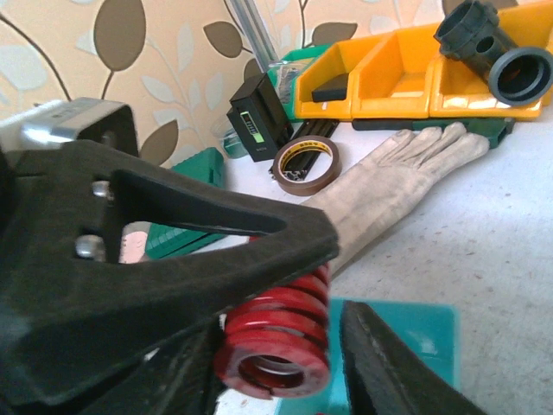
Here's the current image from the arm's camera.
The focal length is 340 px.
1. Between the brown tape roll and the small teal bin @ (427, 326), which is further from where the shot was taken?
brown tape roll
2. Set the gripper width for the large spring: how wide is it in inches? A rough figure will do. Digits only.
1
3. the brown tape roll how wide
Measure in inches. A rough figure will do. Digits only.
4
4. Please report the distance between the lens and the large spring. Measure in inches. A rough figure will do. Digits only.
3
